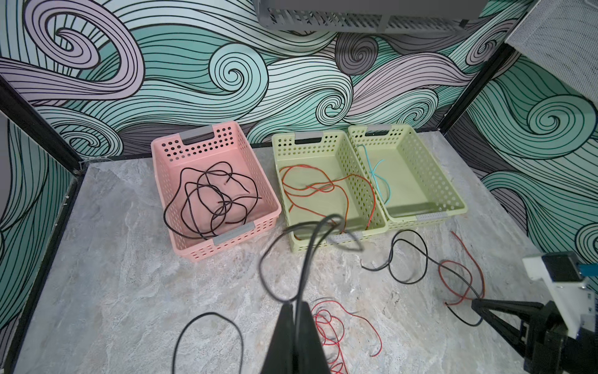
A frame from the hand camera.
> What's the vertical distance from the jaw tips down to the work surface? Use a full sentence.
To bring its tips level with the work surface, the hand must descend 355 mm.
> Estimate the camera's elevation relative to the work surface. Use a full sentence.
The camera is 461 mm above the work surface.
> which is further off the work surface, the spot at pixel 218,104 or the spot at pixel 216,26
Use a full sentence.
Of the spot at pixel 218,104 and the spot at pixel 216,26, the spot at pixel 216,26 is higher.
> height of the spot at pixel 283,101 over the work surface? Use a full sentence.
Measured up from the work surface, the spot at pixel 283,101 is at 107 mm.
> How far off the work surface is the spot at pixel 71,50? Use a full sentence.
Measured up from the work surface, the spot at pixel 71,50 is at 235 mm.
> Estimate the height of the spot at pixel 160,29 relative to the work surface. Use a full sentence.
Measured up from the work surface, the spot at pixel 160,29 is at 269 mm.
